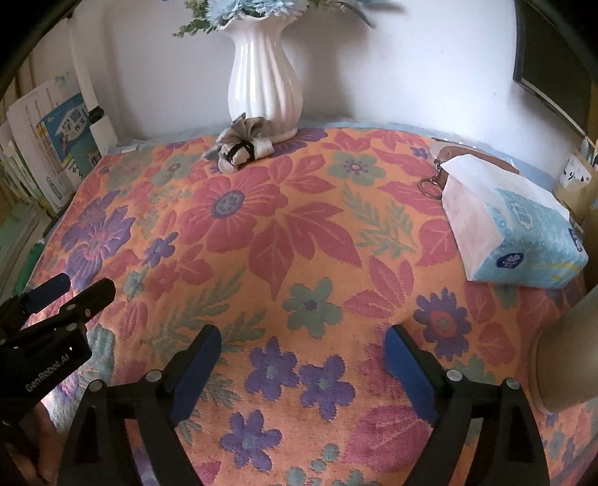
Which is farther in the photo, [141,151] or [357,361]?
[141,151]

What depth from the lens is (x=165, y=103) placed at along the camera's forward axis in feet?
0.984

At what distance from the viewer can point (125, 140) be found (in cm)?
33.3

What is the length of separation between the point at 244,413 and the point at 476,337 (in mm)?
143

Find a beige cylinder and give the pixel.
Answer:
(564,359)

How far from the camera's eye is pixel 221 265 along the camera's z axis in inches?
6.01

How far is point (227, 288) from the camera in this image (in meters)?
0.143

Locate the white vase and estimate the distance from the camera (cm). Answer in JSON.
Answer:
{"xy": [263, 82], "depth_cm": 19.1}

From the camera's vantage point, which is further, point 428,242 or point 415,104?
point 415,104

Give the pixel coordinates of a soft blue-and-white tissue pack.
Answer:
(511,228)

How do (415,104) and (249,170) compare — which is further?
(415,104)

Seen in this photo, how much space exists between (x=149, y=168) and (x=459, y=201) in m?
0.373

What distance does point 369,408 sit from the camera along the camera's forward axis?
0.095m

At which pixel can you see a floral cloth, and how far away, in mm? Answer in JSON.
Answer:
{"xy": [299, 231], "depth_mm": 166}

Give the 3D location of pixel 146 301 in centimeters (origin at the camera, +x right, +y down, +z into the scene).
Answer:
(-11.3, 2.8, 13.9)

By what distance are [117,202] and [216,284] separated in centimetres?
21.7

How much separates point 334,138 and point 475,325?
0.252m

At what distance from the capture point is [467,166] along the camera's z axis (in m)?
0.126

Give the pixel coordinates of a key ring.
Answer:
(443, 177)

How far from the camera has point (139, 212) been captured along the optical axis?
19.9 cm

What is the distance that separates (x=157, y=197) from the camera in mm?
212

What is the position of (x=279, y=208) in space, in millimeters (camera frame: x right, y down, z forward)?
(-17, -44, 182)

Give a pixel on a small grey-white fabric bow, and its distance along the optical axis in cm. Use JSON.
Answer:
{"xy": [241, 144], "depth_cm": 21.5}
